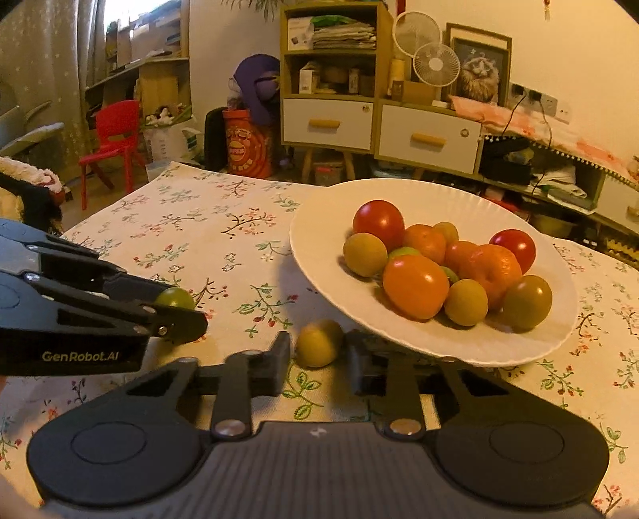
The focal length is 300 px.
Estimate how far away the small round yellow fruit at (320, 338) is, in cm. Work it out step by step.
Actual size ~ 2.5 cm
Opposite edges: (320, 320), (320, 368)
Apparent size = 368 - 320 = 48 px
Depth = focal length * actual size / apparent size = 300 * 2.5 / 48 = 15.6 cm
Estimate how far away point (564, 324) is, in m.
0.122
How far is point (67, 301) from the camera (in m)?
0.084
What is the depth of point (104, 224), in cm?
28.9
